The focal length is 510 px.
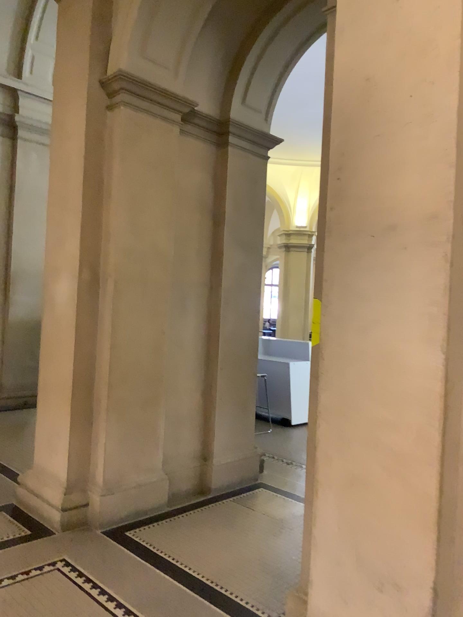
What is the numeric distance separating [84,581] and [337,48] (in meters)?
3.05

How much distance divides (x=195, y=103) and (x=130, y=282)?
64.7 inches

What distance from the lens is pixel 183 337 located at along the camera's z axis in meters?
4.28

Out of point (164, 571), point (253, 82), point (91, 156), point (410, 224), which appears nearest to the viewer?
point (410, 224)

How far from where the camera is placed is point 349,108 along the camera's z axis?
2137 millimetres

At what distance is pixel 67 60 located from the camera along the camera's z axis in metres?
3.87

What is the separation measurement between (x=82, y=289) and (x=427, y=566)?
285 centimetres

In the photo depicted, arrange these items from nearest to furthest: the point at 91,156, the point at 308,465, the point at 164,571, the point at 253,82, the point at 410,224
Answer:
the point at 410,224 < the point at 308,465 < the point at 164,571 < the point at 91,156 < the point at 253,82

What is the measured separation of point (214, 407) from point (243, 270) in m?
1.25

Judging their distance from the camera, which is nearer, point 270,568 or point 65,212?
point 270,568

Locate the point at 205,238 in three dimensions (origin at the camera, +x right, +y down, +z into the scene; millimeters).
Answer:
(-223, -550, 4473)

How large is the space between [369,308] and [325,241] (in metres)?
0.37

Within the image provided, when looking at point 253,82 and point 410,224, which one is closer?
point 410,224

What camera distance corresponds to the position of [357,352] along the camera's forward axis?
81.2 inches

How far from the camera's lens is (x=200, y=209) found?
173 inches

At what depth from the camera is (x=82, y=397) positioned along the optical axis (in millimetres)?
3787

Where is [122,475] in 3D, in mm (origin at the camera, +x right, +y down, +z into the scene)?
(-787, 1267, 3762)

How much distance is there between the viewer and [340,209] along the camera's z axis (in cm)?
215

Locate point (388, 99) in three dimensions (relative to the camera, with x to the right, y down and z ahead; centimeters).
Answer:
(62, -79, 201)

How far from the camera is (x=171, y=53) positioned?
3893 millimetres

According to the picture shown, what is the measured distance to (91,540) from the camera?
3424mm

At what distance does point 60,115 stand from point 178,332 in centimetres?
194

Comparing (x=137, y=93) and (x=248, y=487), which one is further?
(x=248, y=487)
